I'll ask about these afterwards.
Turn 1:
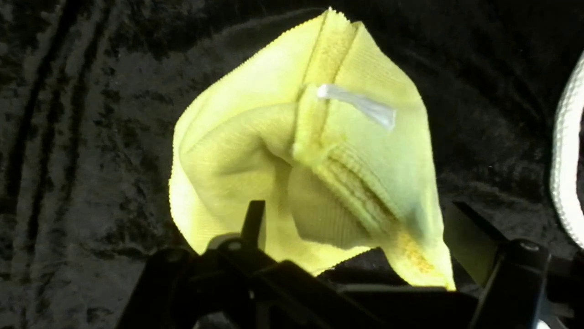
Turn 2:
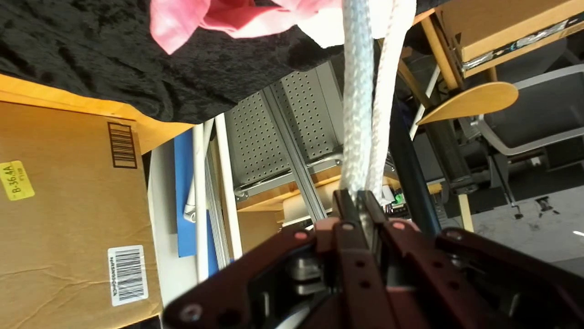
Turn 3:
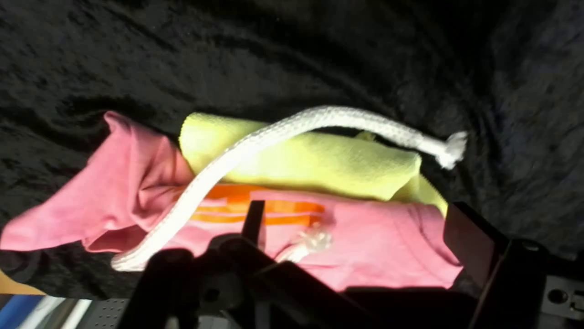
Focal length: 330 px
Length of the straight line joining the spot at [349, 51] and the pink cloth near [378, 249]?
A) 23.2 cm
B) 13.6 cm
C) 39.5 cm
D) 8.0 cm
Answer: B
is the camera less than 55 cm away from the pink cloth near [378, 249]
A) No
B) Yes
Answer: B
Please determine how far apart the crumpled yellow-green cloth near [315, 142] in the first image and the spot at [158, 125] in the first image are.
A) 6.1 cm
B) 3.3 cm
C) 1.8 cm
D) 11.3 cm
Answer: D
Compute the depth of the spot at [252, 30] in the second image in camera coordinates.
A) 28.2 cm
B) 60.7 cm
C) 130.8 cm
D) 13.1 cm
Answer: A
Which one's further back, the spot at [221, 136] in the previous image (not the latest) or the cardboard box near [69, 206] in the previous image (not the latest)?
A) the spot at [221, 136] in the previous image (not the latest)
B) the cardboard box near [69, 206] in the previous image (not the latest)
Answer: A
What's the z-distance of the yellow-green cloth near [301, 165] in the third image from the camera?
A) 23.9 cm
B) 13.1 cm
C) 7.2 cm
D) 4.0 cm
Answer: A
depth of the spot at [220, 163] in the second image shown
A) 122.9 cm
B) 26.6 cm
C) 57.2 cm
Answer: A
